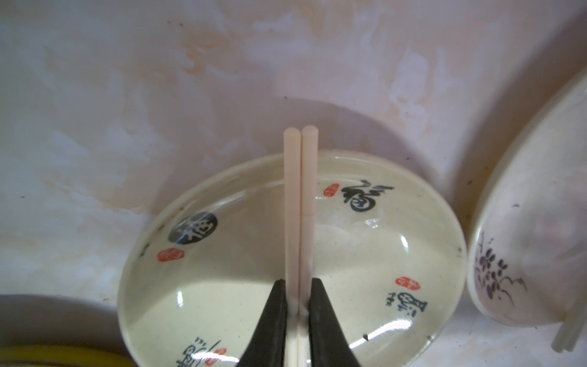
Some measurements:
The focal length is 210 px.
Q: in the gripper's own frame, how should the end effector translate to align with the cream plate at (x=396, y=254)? Right by 2.0 inches and up by 0.4 inches.
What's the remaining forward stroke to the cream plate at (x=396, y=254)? 0.4 inches.
